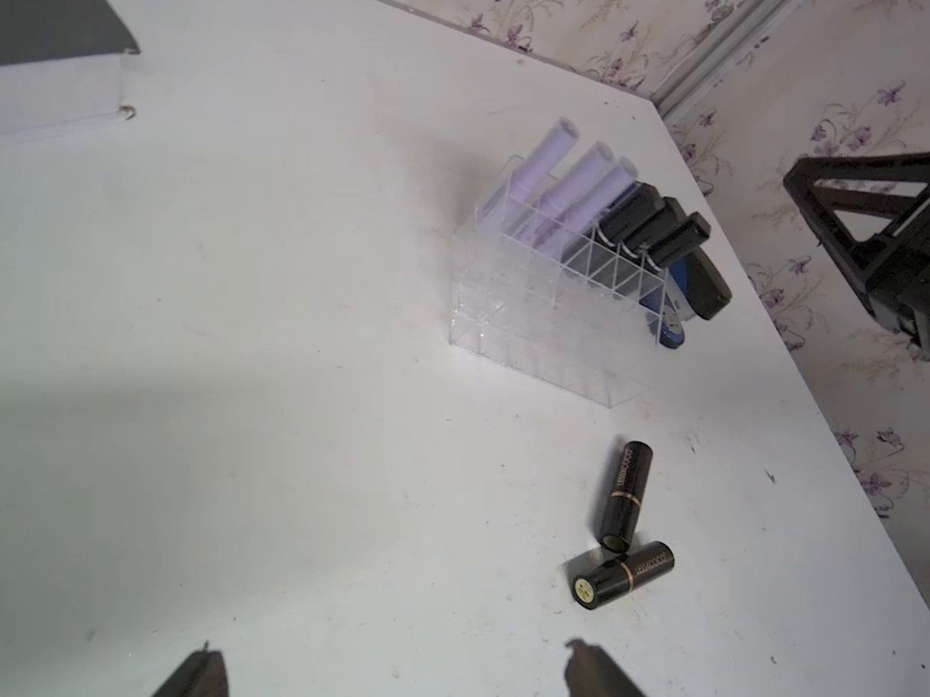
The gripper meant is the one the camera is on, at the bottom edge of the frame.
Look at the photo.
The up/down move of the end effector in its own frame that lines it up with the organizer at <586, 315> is 2 inches down.
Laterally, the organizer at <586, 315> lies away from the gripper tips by 6 inches to the right.
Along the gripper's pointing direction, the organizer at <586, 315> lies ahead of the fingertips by 13 inches.
